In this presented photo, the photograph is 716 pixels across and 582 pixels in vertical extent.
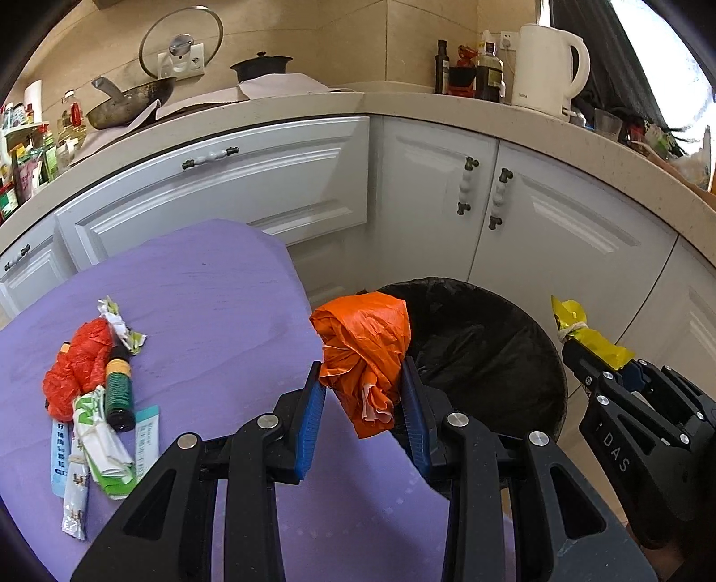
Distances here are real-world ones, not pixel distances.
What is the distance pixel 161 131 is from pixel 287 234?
404 mm

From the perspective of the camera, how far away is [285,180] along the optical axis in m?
0.566

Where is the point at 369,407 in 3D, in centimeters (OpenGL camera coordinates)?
(0.3, -4.1, -10.0)

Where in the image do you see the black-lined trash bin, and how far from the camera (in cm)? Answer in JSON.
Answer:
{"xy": [483, 340], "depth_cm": 35.0}

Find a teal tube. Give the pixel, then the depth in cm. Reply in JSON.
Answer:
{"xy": [145, 437], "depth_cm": 11.2}

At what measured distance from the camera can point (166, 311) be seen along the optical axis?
204mm

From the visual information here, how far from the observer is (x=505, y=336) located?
12.64 inches

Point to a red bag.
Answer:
(78, 362)

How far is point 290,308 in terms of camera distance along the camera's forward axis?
0.209m

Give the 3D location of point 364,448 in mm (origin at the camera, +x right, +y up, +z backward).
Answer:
(1, -77, -129)

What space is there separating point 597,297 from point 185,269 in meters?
0.573

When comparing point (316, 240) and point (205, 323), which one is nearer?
point (205, 323)

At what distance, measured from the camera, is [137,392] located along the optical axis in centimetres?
14.0

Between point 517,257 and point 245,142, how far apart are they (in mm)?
579

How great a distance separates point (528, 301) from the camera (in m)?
0.449

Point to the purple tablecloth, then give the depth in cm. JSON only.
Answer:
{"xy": [214, 309], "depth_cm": 20.7}

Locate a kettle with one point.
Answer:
(543, 67)

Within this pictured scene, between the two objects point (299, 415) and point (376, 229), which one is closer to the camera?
point (299, 415)

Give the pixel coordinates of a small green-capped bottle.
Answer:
(118,389)

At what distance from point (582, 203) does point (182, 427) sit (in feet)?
1.699

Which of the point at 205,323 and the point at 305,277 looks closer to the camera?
the point at 205,323

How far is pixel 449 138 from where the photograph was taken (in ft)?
1.481

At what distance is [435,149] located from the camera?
0.497 m
